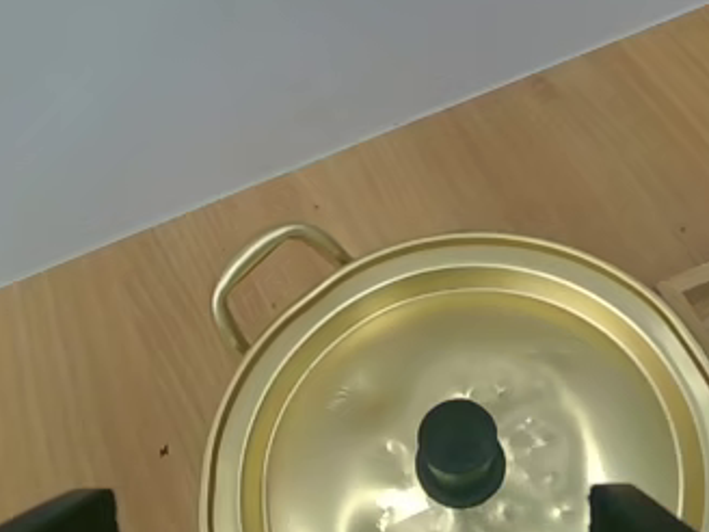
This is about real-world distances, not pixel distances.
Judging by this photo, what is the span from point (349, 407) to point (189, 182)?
6.97 inches

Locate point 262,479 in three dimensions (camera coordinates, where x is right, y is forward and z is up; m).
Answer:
(-0.029, 0.273, -0.069)

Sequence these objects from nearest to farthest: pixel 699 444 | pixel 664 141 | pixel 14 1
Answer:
pixel 699 444 < pixel 14 1 < pixel 664 141

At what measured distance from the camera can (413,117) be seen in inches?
16.94

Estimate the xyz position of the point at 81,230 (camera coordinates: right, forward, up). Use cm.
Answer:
(-12.8, 41.4, 1.6)

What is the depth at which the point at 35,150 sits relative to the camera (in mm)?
367

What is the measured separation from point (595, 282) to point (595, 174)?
128 millimetres

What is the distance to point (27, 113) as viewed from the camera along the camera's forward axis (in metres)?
0.351

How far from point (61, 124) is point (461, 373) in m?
0.200

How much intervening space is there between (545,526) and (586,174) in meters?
0.203

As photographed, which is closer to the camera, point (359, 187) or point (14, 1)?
point (14, 1)

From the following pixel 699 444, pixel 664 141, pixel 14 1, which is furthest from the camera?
pixel 664 141

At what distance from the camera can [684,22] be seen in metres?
0.433

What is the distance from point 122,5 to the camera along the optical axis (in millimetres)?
327

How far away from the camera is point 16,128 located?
355mm

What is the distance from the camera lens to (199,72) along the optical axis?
0.364 m

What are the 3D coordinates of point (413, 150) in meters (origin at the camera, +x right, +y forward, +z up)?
(0.030, 0.421, 0.057)

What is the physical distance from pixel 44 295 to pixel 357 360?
197 mm

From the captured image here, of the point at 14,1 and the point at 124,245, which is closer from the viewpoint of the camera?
the point at 14,1

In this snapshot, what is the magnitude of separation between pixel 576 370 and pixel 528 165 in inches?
6.25

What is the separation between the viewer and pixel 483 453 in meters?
0.232

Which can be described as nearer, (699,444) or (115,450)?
(699,444)

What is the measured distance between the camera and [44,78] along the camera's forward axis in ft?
1.120
